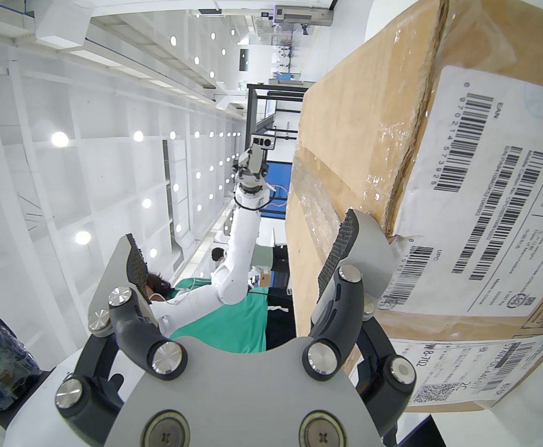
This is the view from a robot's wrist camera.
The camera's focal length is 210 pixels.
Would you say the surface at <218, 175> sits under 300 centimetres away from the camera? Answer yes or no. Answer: No
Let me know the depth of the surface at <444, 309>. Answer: It's roughly 12.3 centimetres from the lens.
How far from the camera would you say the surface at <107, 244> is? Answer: About 358.5 centimetres from the camera.
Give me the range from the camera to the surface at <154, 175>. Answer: That's 455.3 centimetres.
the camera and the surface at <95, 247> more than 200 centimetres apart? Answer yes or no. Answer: Yes
